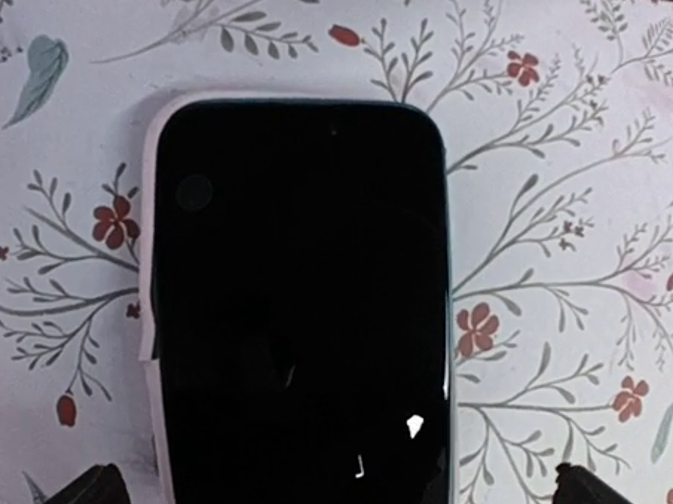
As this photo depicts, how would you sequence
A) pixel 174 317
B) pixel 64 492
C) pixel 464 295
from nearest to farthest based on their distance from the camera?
pixel 64 492 < pixel 174 317 < pixel 464 295

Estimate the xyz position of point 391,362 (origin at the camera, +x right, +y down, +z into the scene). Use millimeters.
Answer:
(13, 26, 119)

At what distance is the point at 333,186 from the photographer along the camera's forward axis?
11.7 cm

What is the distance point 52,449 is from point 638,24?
0.259 metres

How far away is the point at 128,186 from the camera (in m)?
0.121

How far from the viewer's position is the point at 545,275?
0.150 metres

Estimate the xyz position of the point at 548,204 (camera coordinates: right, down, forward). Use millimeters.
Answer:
(68, -15, 153)

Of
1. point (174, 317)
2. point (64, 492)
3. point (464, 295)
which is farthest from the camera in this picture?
point (464, 295)

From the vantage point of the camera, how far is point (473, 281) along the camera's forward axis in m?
0.144

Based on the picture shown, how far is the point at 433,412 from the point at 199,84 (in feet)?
0.345

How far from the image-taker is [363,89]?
0.140m

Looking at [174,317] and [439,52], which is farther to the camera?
[439,52]

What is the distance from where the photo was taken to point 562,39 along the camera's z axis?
0.161 metres

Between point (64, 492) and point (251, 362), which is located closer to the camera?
point (64, 492)

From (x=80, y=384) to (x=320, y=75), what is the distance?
4.14 inches

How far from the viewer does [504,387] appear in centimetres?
14.4

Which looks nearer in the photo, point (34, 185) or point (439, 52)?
point (34, 185)

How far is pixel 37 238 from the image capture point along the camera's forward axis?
0.114m

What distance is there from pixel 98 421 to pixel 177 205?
2.34 inches

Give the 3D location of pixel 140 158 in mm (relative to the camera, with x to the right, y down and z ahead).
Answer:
(-51, -24, 123)

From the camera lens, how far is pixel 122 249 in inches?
4.72

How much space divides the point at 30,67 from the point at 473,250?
5.40 inches

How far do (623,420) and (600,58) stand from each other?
13.4 centimetres
